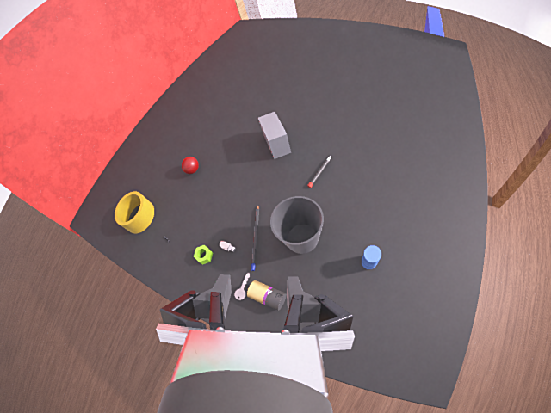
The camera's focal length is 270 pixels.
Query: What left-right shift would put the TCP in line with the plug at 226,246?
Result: Just about 8.4 cm to the left.
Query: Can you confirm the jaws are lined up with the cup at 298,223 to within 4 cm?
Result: nope
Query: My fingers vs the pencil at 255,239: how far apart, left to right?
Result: My estimate is 2.8 cm to the left.
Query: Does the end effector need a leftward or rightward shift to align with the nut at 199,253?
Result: Looks like left.
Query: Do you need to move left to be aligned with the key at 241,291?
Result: yep
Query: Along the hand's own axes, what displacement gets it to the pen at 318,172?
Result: 10.3 cm to the right, 0.3 cm up and 39.4 cm forward.
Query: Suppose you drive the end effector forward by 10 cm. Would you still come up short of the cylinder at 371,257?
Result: yep
